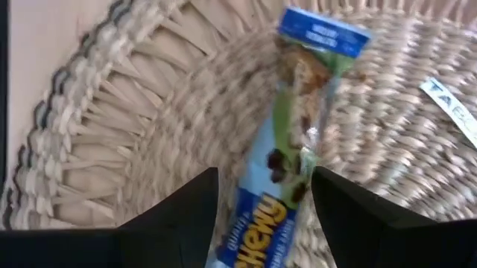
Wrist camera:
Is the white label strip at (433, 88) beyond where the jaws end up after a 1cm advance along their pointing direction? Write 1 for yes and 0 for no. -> 1
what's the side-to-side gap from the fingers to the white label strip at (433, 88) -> Estimate: 8.5cm to the right.
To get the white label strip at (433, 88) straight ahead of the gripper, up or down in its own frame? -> It's up.
